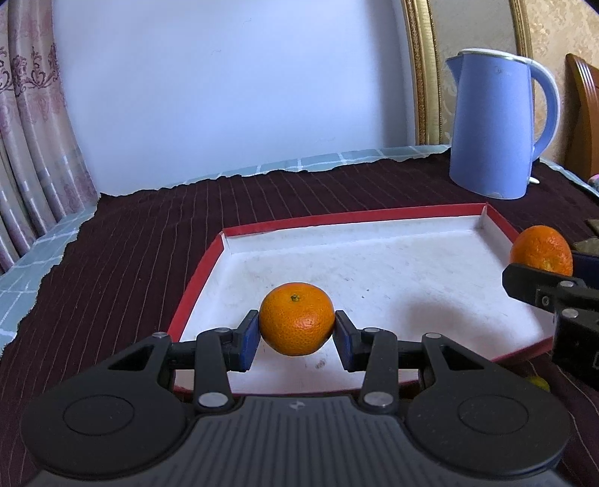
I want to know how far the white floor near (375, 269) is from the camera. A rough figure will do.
27 cm
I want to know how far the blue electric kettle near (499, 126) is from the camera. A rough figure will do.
31 cm
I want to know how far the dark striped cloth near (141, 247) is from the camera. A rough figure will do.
38 cm
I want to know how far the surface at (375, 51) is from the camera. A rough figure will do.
65 cm
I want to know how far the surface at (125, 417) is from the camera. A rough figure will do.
5 cm
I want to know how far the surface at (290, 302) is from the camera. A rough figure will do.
14 cm
